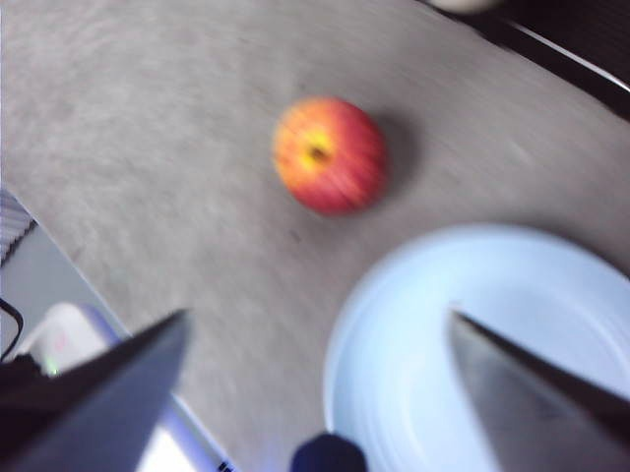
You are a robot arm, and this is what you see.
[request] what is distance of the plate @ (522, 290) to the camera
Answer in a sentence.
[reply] The camera is 27.1 centimetres from the plate @ (522, 290).
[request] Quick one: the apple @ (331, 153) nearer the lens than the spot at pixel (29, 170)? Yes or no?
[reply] yes
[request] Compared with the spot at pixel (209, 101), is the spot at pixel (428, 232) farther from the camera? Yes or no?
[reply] no
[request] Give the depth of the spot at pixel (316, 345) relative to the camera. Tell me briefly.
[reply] 31.7 centimetres from the camera.
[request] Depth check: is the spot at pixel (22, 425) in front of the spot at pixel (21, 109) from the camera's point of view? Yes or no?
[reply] yes
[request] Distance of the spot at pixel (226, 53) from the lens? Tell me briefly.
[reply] 38.7 centimetres from the camera.
